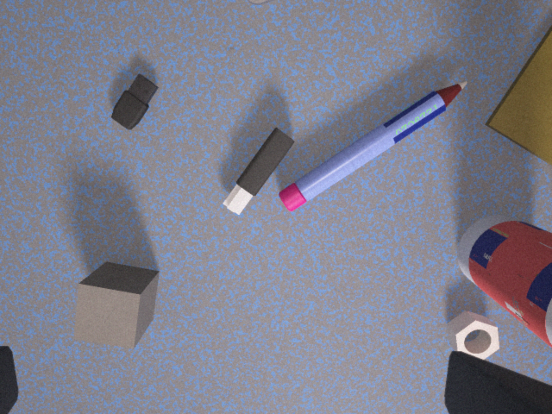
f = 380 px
> The cube at pixel (116, 304) is how far from the plug at pixel (259, 170), in centimetres? Reply in plain English.
The segment joining the plug at pixel (259, 170) and the cube at pixel (116, 304) has a length of 11.0 centimeters.
> The nut at pixel (480, 341) is how far from the spot at (56, 89), in centimetres? Reply in plain English.
The segment joining the spot at (56, 89) and the nut at pixel (480, 341) has a length of 30.5 centimeters.
> The spot at (417, 55) is how far from the marker at pixel (369, 146), in centimetres? Reply in plain English.
The segment joining the marker at pixel (369, 146) and the spot at (417, 55) has a length of 5.9 centimeters.
> The spot at (498, 229) is how far from the spot at (105, 398), in centimetres? Reply in plain English.
The segment joining the spot at (105, 398) and the spot at (498, 229) has a length of 27.7 centimeters.
> The spot at (525, 220) is how far from the spot at (320, 226), in centimetres? Reply in plain English.
The segment joining the spot at (320, 226) and the spot at (525, 220) has a length of 12.7 centimeters.
> Estimate the distance between the camera and the cube at pixel (116, 304). Give it in centimetres. Reply in plain English.
Relative to the camera, the cube at pixel (116, 304) sits at a depth of 21.4 centimeters.
> So how far away from us is the nut at pixel (480, 341) in this picture, in centimetres? Reply in plain English.
The range from the camera to the nut at pixel (480, 341) is 24.8 centimeters.
